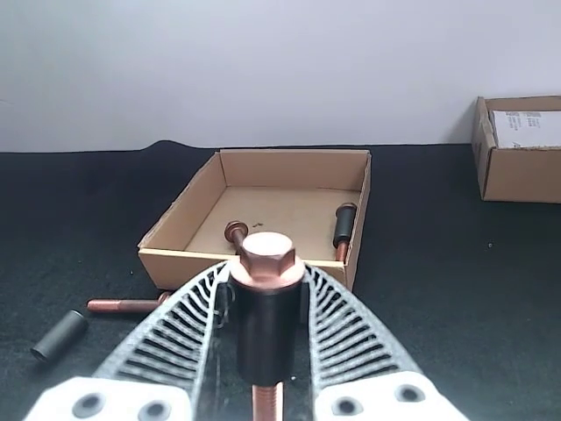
The segment joining pixel <133, 46> and the copper bolt at pixel <265, 254> has a length of 454 millimetres.
Along the optical axis, pixel <90, 331> is offset behind the copper bolt at pixel <265, 254> by 178 millimetres.
Pixel <78, 153> is farther from the camera than pixel <480, 360> by 342 millimetres.
In camera coordinates, the black sleeve at pixel <264, 329> has a depth of 117 millimetres.
